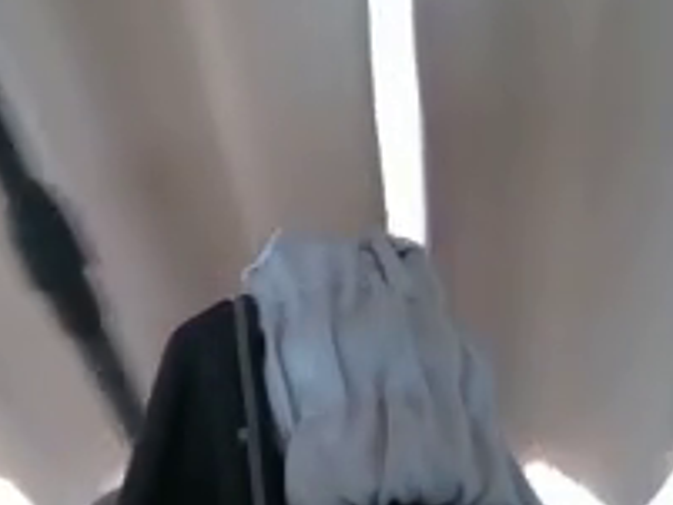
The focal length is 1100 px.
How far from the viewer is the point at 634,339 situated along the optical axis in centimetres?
94.1

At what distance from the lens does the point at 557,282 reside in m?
0.897

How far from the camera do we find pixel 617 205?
2.667ft

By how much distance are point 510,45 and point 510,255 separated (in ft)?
0.723

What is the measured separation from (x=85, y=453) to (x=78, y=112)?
56.3 centimetres

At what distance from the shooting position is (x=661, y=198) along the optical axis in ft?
2.594

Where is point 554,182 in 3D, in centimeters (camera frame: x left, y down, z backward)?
(-14.9, -4.7, -80.3)

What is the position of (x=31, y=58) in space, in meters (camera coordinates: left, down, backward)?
(0.174, -0.110, -0.622)

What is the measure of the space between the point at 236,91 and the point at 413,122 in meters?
0.122

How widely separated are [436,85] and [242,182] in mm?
194

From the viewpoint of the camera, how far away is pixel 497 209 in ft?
2.638

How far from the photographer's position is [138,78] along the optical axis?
0.692m

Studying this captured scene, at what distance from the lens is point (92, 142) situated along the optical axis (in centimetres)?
69.5

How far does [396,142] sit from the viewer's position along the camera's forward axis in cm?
70.0

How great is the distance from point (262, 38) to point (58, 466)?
0.631m

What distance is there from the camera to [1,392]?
0.966 metres

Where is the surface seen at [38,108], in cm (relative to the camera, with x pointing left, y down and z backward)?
(17.8, -8.6, -64.9)
